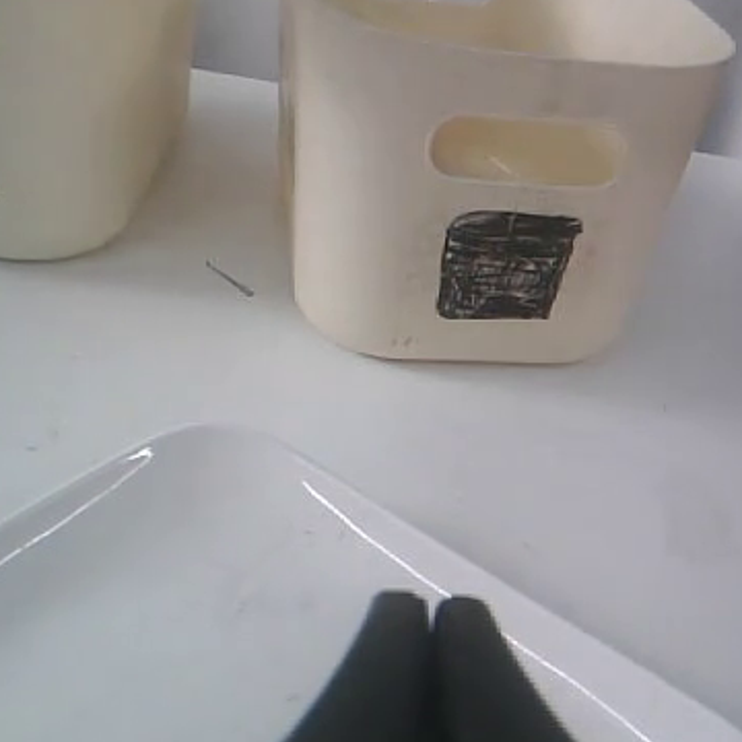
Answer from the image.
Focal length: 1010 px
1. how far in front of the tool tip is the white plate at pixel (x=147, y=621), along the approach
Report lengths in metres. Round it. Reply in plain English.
Roughly 0.16 meters.
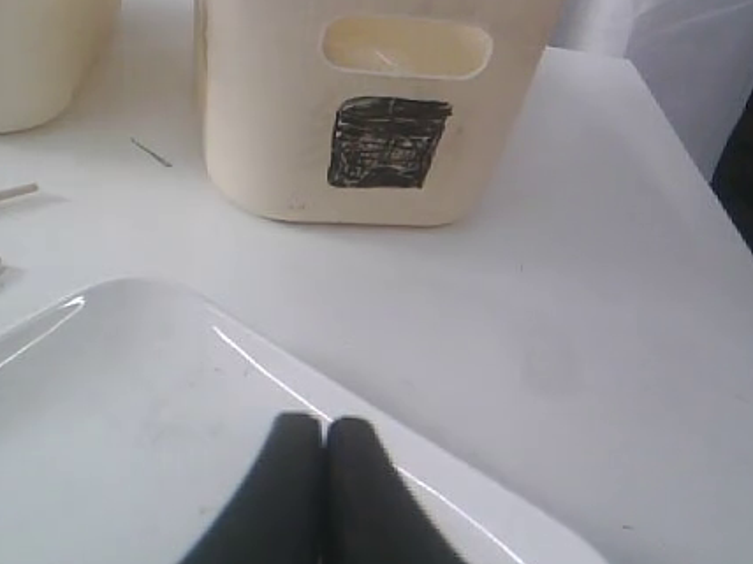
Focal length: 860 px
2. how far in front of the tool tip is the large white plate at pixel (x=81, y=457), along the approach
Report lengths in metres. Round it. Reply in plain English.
Roughly 0.15 meters.
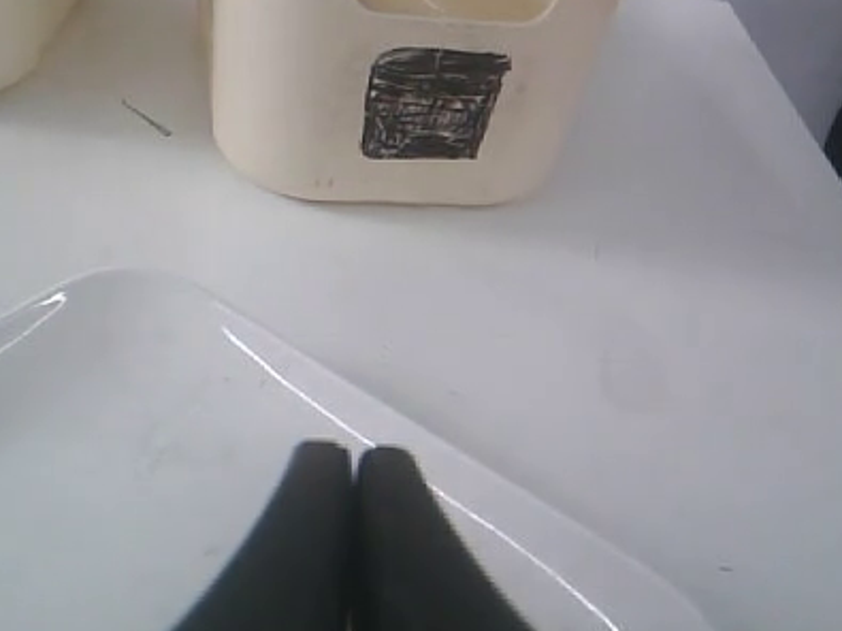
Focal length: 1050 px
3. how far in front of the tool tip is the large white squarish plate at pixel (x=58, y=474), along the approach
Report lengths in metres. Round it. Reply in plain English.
Roughly 0.16 meters.
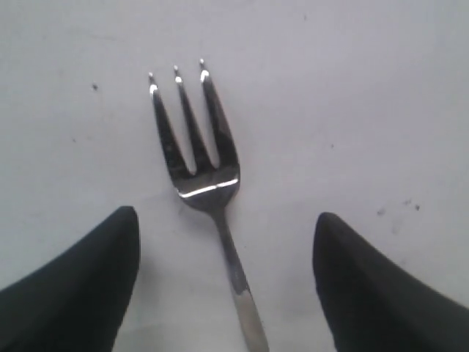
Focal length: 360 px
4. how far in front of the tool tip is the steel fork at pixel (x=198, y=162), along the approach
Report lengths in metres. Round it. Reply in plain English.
Roughly 0.02 meters.
